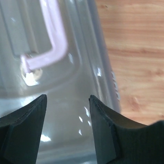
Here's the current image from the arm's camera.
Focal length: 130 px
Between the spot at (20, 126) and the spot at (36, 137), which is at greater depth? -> the spot at (36, 137)
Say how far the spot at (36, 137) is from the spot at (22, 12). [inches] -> 12.9 in
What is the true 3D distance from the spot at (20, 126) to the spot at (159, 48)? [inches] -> 15.4 in
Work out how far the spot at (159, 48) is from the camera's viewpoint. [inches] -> 14.3 in
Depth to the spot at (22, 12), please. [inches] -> 12.7 in
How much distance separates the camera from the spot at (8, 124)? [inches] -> 2.6 in
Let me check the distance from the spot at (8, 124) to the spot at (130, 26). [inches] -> 14.8 in
